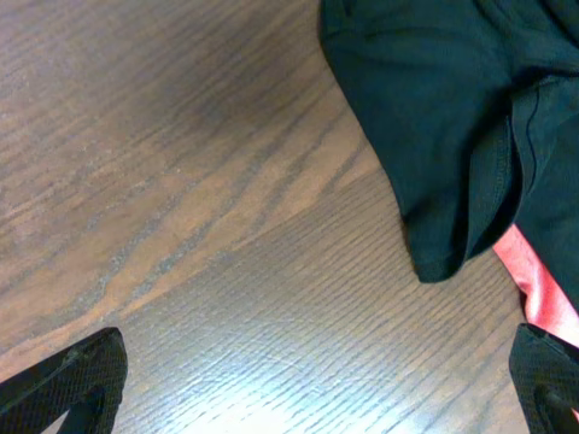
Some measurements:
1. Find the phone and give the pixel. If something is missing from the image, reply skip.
skip
2. distance camera the surface at (398, 334)
Tell me briefly.
The surface at (398, 334) sits 242 mm from the camera.
3. Find a black garment. Give the pixel, then the depth in millimeters. If something is missing from the image, reply skip.
(536, 109), 226 mm
4. From the surface at (215, 276), how far is the surface at (139, 301)? Reply in plain English.
Straight-line distance, the surface at (215, 276) to the surface at (139, 301): 47 mm.
